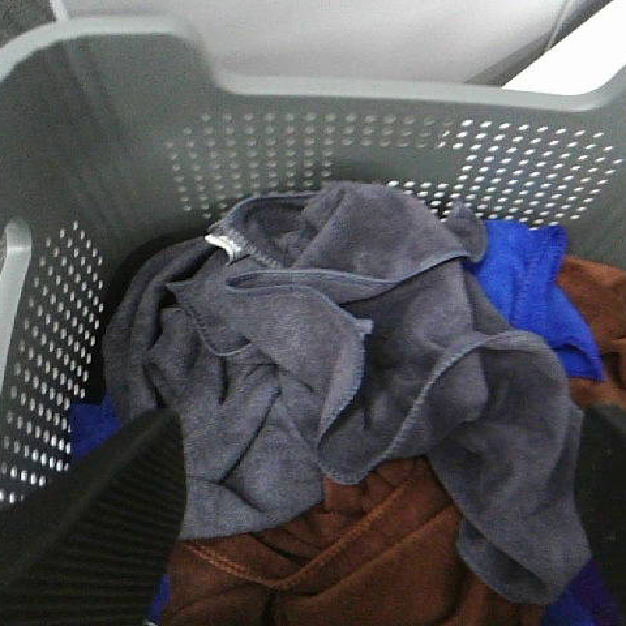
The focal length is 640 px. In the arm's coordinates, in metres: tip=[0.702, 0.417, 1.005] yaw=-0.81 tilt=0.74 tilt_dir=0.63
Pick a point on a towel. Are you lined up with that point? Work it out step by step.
Towel: pixel (357, 378)
Spot straight below the gripper: (318, 501)
Error right in the picture ≈ 0.012 m
Error up in the picture ≈ 0.048 m
Picture right, in the arm's axes = (cos(yaw), sin(yaw)) = (cos(-0.81), sin(-0.81)) = (0.689, -0.724)
Picture up, in the arm's axes = (-sin(yaw), cos(yaw)) = (0.724, 0.689)
Move = error right * picture right + error up * picture up = 0.012 * (0.689, -0.724) + 0.048 * (0.724, 0.689) = (0.043, 0.024) m
Target = tip + move = (0.702, 0.417) + (0.043, 0.024) = (0.745, 0.441) m
Length of the move = sqrt(0.043^2 + 0.024^2) = 0.049 m
Lined up (within 0.02 m)? 0.049 >= 0.02, so no
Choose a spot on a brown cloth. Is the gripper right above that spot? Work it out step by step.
Brown cloth: pixel (357, 549)
Spot straight below the gripper: (318, 501)
Error right in the picture ≈ 0.019 m
Error up in the picture ≈ -0.021 m
Picture right, in the arm's axes = (cos(yaw), sin(yaw)) = (cos(-0.81), sin(-0.81)) = (0.689, -0.724)
Picture up, in the arm's axes = (-sin(yaw), cos(yaw)) = (0.724, 0.689)
Move = error right * picture right + error up * picture up = 0.019 * (0.689, -0.724) + (-0.021) * (0.724, 0.689) = (-0.002, -0.028) m
Target = tip + move = (0.702, 0.417) + (-0.002, -0.028) = (0.700, 0.389) m
Length of the move = sqrt((-0.002)^2 + (-0.028)^2) = 0.028 m
Lined up (within 0.02 m)? 0.028 >= 0.02, so no
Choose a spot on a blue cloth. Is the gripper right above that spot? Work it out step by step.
Blue cloth: pixel (526, 279)
Spot straight below the gripper: (318, 501)
Error right in the picture ≈ 0.118 m
Error up in the picture ≈ 0.125 m
Picture right, in the arm's axes = (cos(yaw), sin(yaw)) = (cos(-0.81), sin(-0.81)) = (0.689, -0.724)
Picture up, in the arm's axes = (-sin(yaw), cos(yaw)) = (0.724, 0.689)
Move = error right * picture right + error up * picture up = 0.118 * (0.689, -0.724) + 0.125 * (0.724, 0.689) = (0.172, 0.001) m
Target = tip + move = (0.702, 0.417) + (0.172, 0.001) = (0.874, 0.418) m
Length of the move = sqrt(0.172^2 + 0.001^2) = 0.172 m
Lined up (within 0.02 m)? 0.172 >= 0.02, so no
